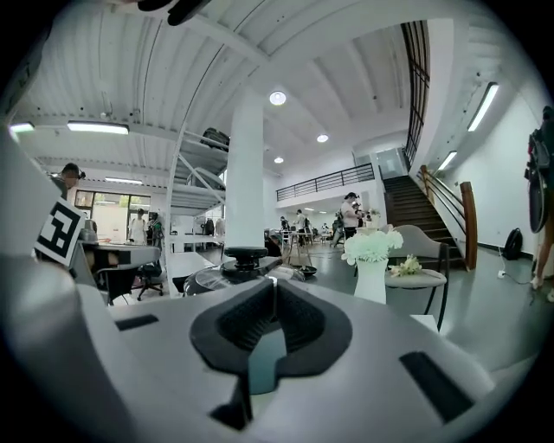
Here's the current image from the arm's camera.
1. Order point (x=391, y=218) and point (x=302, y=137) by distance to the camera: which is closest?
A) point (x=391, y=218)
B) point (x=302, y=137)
A) point (x=391, y=218)
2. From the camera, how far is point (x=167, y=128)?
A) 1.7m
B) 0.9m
A) 1.7m
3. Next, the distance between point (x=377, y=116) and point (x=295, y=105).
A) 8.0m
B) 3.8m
B) 3.8m
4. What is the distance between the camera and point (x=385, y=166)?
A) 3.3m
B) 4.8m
B) 4.8m
